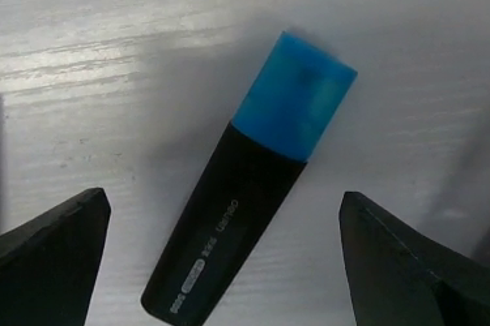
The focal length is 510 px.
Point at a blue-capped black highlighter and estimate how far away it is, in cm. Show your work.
Pixel: (243, 183)
Endpoints: (165, 322), (321, 49)
Apparent size = sqrt((321 - 165)^2 + (322 - 49)^2) = 314 px
Real size ≈ 10.5 cm
Distance = focal length * real size / apparent size = 510 * 10.5 / 314 = 17.1 cm
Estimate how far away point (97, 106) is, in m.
0.17
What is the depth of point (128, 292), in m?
0.18
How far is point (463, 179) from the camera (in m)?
0.17
